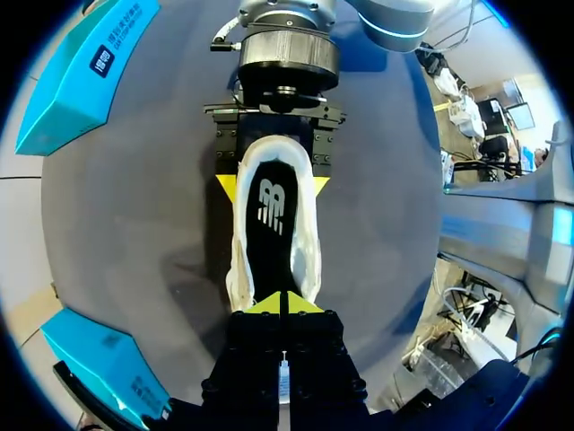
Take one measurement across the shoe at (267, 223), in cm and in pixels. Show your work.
Real span ≈ 6.8 cm
Endpoints: (233, 223), (316, 223)
Span in the image = 316 - 233 = 83 px
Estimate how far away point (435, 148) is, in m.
0.275
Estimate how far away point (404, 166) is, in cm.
26.8
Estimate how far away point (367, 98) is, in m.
0.244
